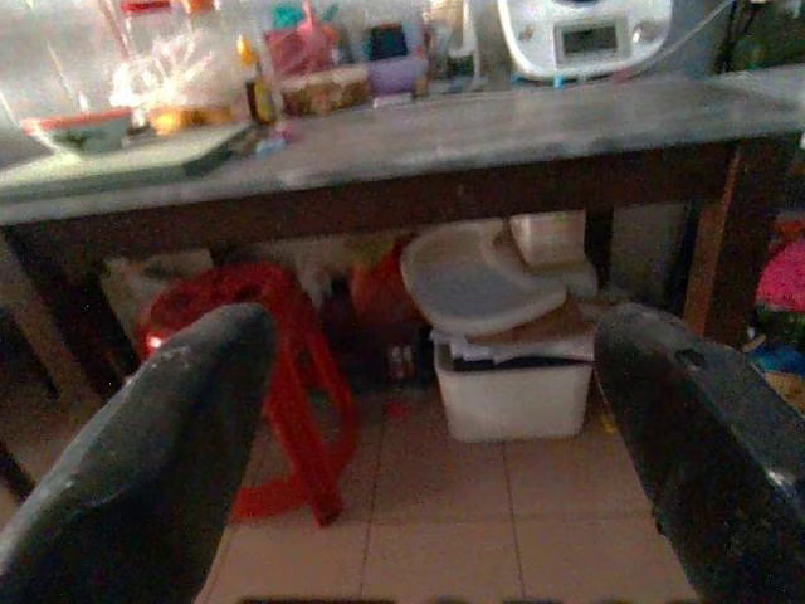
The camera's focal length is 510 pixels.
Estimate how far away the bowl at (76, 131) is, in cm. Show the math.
True size ≈ 5.2 cm
Edges: (75, 116), (79, 153)
Apparent size = √((79 - 75)² + (153 - 116)²) = 37 px
Depth = focal length · true size / apparent size = 510 · 5.2 / 37 = 71.7 cm
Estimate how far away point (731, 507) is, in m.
0.064
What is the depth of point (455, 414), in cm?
103.4
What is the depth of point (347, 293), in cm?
119.2
